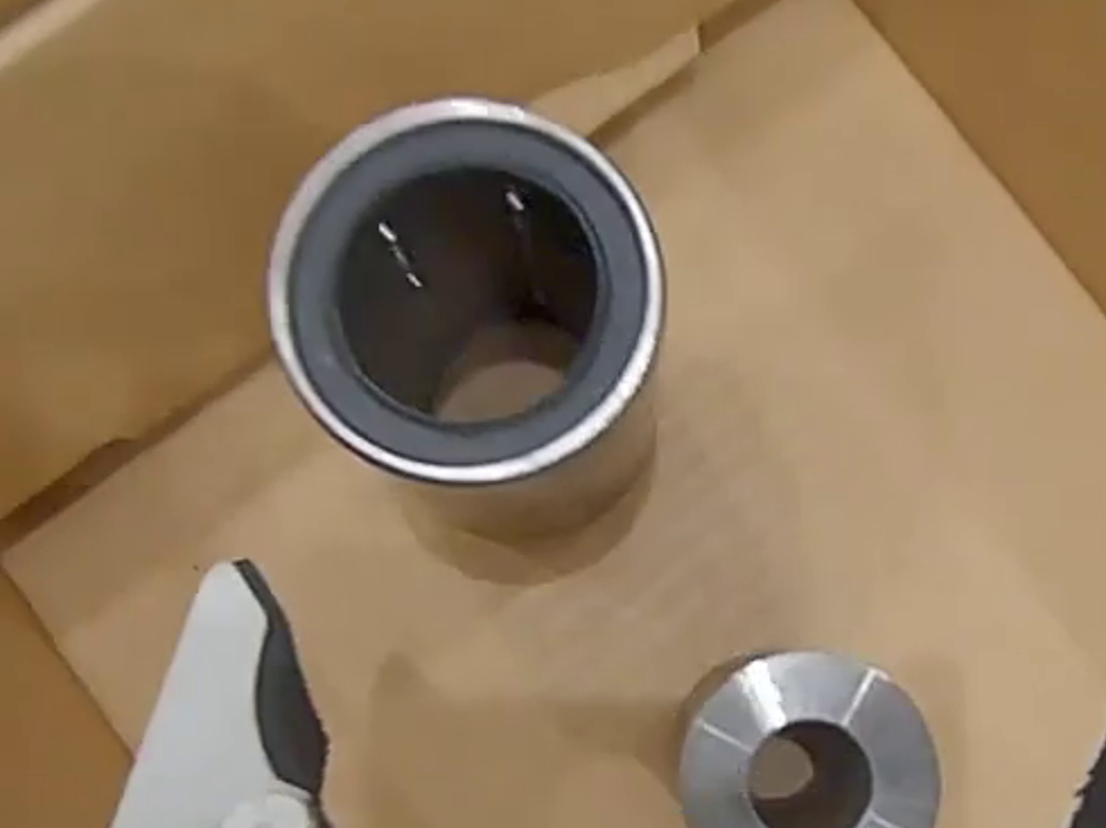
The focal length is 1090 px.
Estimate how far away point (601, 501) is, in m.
0.192
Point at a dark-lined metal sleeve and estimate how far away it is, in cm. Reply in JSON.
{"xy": [470, 301], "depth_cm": 18.1}
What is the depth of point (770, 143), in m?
0.215
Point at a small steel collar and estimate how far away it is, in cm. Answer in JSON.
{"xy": [806, 790], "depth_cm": 16.3}
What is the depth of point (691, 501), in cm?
20.9
